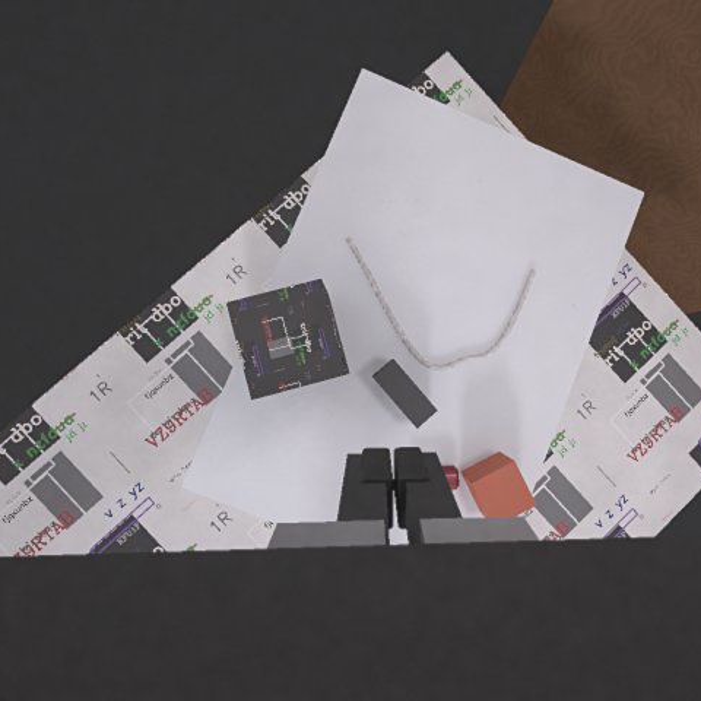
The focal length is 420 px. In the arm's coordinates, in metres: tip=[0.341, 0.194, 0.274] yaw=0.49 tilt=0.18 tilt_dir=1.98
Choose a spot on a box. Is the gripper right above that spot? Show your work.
Box: pixel (405, 393)
Spot straight below the gripper: (374, 400)
Offset right in the image ≈ 0.027 m
Offset up in the image ≈ 0.010 m
Image right, in the arm's axes = (cos(yaw), sin(yaw)) = (cos(0.49), sin(0.49)) = (0.882, 0.471)
Image up, in the arm's axes = (-sin(yaw), cos(yaw)) = (-0.471, 0.882)
Move = offset right · image right + offset up · image up = 0.027 · (0.882, 0.471) + 0.010 · (-0.471, 0.882) = (0.019, 0.022) m
Goal = tip + move = (0.341, 0.194) + (0.019, 0.022) = (0.360, 0.216) m
Distance to move = √(0.019² + 0.022²) = 0.029 m
Lined up (within 0.02 m)? 0.029 ≥ 0.02, so no
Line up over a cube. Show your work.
Cube: pixel (498, 487)
Spot straight below the gripper: (374, 400)
Offset right in the image ≈ 0.109 m
Offset up in the image ≈ -0.074 m
Image right, in the arm's axes = (cos(yaw), sin(yaw)) = (cos(0.49), sin(0.49)) = (0.882, 0.471)
Image up, in the arm's axes = (-sin(yaw), cos(yaw)) = (-0.471, 0.882)
Move = offset right · image right + offset up · image up = 0.109 · (0.882, 0.471) + (-0.074) · (-0.471, 0.882) = (0.131, -0.014) m
Goal = tip + move = (0.341, 0.194) + (0.131, -0.014) = (0.472, 0.180) m
Distance to move = √(0.131² + (-0.014)²) = 0.132 m
Lined up before the move (within 0.02 m)? 0.132 ≥ 0.02, so no
